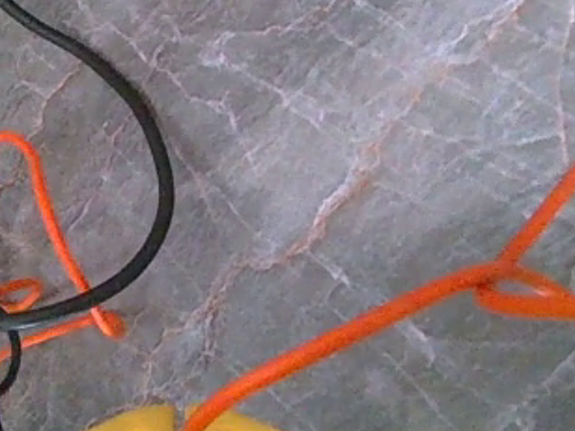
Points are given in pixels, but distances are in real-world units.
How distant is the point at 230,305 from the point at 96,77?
1.93 inches

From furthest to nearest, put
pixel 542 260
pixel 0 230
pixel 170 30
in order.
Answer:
pixel 0 230, pixel 170 30, pixel 542 260

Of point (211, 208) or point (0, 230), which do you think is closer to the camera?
point (211, 208)

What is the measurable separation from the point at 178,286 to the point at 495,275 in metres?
0.055

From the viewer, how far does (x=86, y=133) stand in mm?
136

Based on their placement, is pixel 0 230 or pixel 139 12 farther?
pixel 0 230

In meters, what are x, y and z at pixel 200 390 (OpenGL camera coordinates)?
(-0.016, -0.031, -0.133)

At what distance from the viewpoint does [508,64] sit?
10.1cm

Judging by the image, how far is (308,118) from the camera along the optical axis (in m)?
0.115

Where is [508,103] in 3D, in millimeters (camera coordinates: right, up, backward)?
(29, 15, -101)

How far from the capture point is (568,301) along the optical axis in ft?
0.329

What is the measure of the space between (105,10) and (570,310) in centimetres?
9.0

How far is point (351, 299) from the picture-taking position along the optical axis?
0.116 metres

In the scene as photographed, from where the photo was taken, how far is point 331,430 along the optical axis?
0.399ft

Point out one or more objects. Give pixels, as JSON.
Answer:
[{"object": "orange cable", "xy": [501, 277]}]

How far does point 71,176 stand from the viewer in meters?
0.140

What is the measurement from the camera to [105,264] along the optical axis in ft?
0.455
